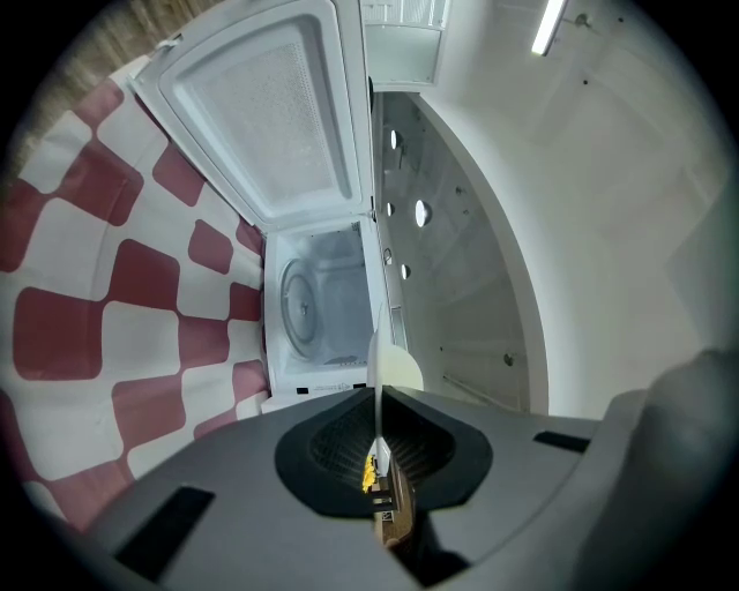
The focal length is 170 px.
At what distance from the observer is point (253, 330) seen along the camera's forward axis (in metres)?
0.288

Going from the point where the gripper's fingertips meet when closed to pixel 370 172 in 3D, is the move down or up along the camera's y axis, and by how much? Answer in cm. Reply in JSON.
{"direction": "up", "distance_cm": 24.5}

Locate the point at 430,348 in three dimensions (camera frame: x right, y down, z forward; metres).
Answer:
(1.802, 1.520, 5.142)

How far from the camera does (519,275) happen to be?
1.124 m

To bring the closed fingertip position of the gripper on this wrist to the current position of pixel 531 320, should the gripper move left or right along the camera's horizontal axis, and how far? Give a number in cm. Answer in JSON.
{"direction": "right", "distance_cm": 119.4}

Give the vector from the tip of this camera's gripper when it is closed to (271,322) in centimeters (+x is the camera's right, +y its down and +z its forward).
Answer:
(-19.5, -0.9, 19.0)

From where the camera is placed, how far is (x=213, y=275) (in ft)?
0.677

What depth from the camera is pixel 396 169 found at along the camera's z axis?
4.816 m

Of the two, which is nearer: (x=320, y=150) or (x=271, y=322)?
(x=320, y=150)

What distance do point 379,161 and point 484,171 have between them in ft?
14.977

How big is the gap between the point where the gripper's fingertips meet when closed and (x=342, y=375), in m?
0.195

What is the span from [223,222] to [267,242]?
10.6 cm

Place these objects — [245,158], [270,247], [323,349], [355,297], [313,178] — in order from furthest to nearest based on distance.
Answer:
1. [355,297]
2. [323,349]
3. [270,247]
4. [313,178]
5. [245,158]

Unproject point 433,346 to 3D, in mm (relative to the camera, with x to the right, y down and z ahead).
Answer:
(1918, 1491, 5154)

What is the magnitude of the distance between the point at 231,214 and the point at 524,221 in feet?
6.150

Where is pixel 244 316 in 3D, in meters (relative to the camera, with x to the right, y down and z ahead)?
(-0.226, 0.032, 0.269)

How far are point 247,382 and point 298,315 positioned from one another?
182 millimetres

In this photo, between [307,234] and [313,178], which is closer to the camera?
[313,178]

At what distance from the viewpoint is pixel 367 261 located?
1.031 feet

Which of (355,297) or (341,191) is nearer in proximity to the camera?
(341,191)

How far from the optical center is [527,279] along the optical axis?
1051mm

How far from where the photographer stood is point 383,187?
541.3cm

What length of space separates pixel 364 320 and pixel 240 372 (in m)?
0.373

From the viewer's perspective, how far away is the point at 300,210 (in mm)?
290

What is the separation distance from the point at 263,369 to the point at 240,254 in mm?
224

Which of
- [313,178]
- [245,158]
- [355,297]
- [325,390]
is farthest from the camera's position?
[355,297]

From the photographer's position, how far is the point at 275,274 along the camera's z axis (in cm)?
31.8
